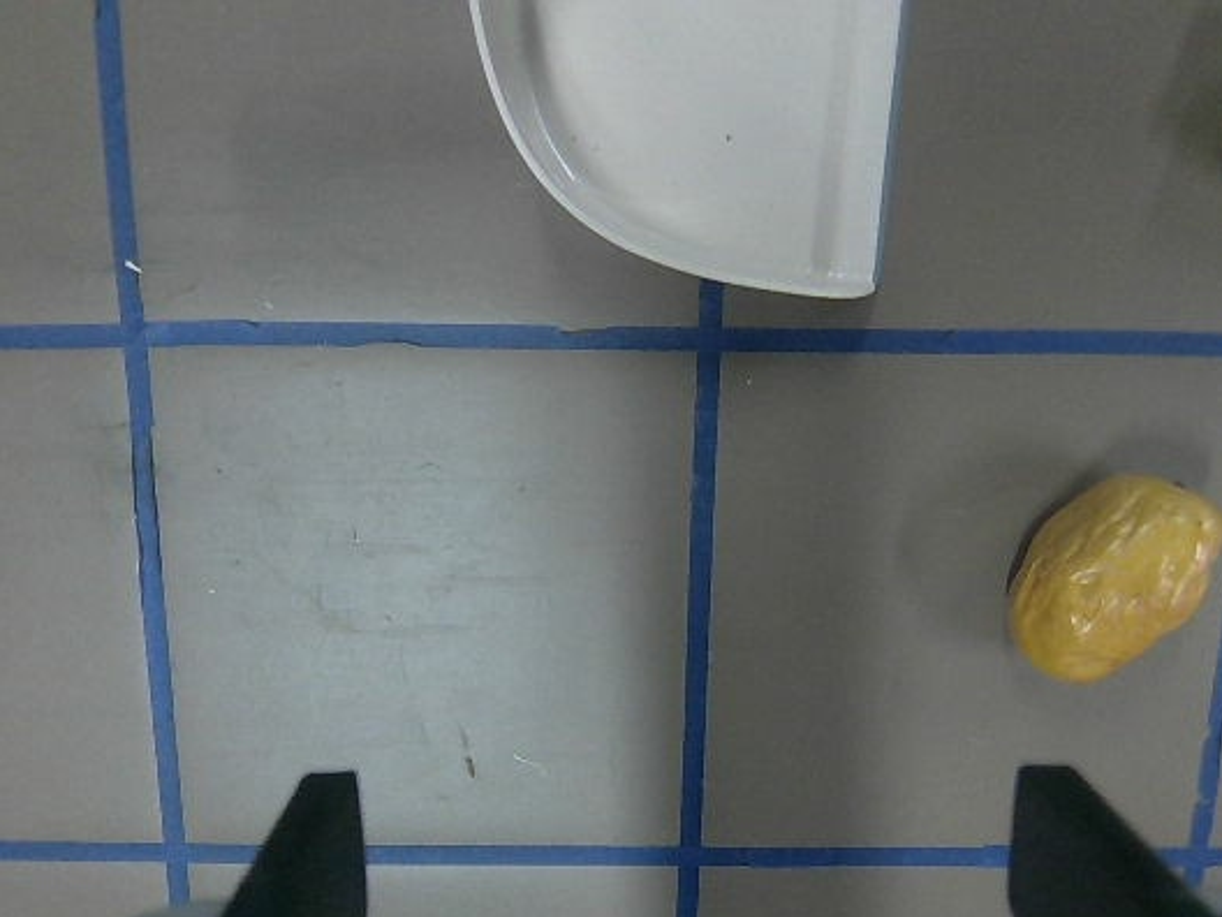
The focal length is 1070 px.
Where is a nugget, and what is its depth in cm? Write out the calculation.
Pixel: (1116, 580)
Opposite edges: (1014, 639), (1209, 501)
Apparent span = √((1209 − 1014)² + (639 − 501)²) = 239 px
True span ≈ 9.3 cm
Depth = focal length × true span ÷ apparent span = 1070 × 9.3 ÷ 239 = 41.6 cm
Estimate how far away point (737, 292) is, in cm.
44.9
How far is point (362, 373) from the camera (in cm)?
45.2
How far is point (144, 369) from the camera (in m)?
0.451
